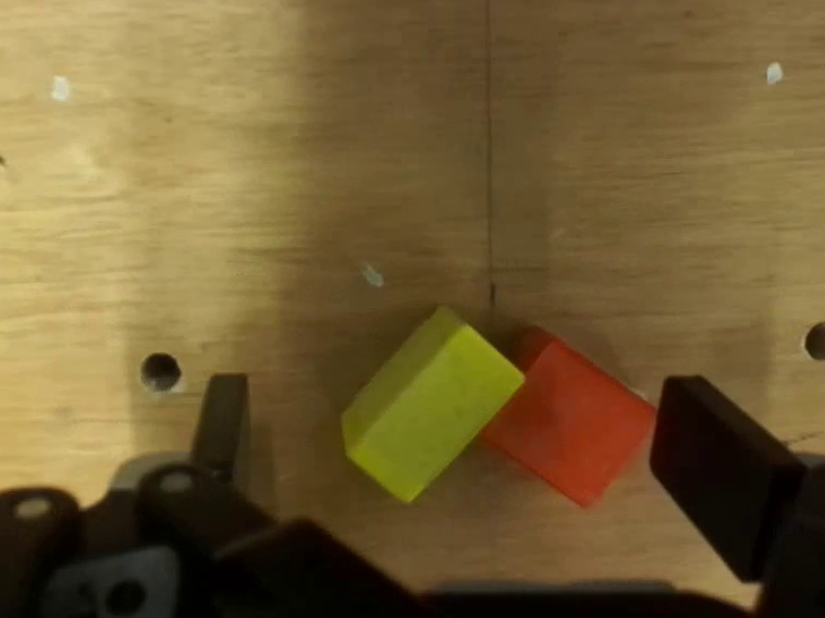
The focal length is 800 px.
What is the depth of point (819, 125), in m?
0.18
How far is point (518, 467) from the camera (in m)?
0.20
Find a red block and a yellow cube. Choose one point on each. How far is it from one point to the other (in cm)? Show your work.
Red block: at (573, 427), depth ≈ 17.6 cm
Yellow cube: at (438, 392), depth ≈ 16.4 cm
Gap in the image plane ≈ 3.3 cm
Depth gap = 17.6 - 16.4 = 1.2 cm
Distance = √(gap in the image plane² + depth gap²) = √(3.3² + 1.2²) = 3.5 cm
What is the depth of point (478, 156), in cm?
18.3
